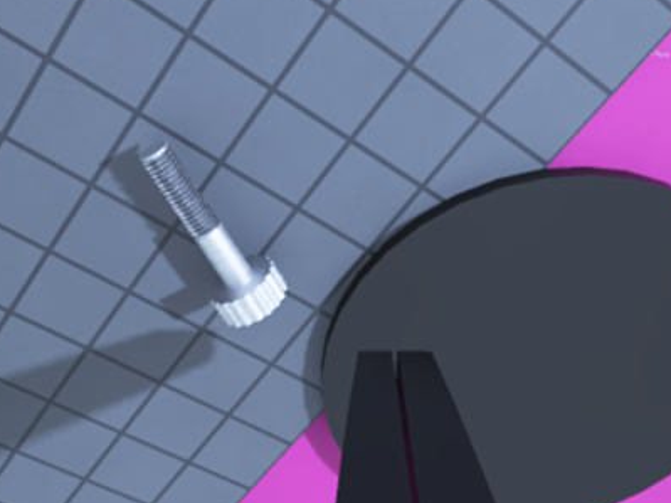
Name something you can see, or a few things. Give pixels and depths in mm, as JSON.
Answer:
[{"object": "coaster", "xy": [564, 330], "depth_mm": 178}, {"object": "bolt", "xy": [239, 278], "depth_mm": 158}]

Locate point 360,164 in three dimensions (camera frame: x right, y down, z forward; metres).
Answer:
(0.005, -0.017, 0.158)

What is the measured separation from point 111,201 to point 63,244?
0.047 feet

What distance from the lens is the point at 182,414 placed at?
0.617 feet

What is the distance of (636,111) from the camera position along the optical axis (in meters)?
0.159

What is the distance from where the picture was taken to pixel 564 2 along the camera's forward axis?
0.145m

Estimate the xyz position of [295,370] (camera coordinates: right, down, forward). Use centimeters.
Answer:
(-0.9, 2.7, 18.4)

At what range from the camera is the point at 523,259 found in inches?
6.60

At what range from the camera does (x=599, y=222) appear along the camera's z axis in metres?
0.164

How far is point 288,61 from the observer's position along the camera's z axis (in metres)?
0.147

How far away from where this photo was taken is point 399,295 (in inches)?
6.69

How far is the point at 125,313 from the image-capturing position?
172 mm
